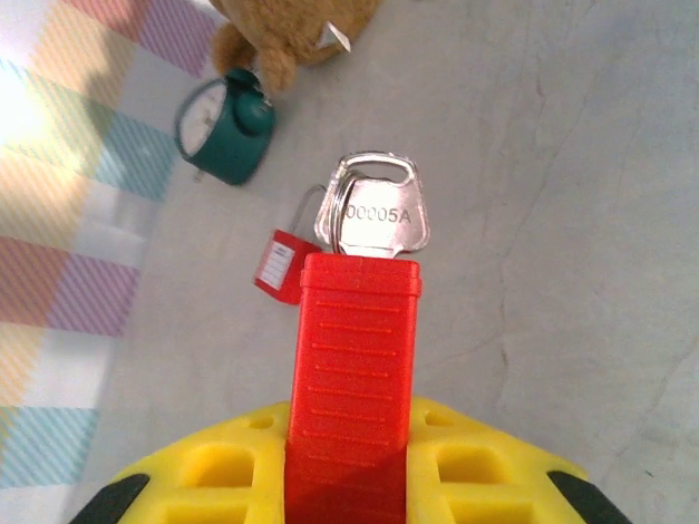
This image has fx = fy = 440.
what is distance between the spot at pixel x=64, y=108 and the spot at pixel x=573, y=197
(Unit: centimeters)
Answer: 52.0
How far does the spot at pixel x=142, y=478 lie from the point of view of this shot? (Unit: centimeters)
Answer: 6.0
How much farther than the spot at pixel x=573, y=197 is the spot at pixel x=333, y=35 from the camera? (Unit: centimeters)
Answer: 12.0
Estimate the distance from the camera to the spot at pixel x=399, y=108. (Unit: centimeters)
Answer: 29.7
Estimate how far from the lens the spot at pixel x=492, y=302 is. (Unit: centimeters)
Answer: 21.7
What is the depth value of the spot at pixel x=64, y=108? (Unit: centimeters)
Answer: 47.6
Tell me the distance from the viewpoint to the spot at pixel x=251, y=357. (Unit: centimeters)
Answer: 33.6
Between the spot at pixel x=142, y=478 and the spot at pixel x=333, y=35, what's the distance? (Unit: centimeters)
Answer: 33.0
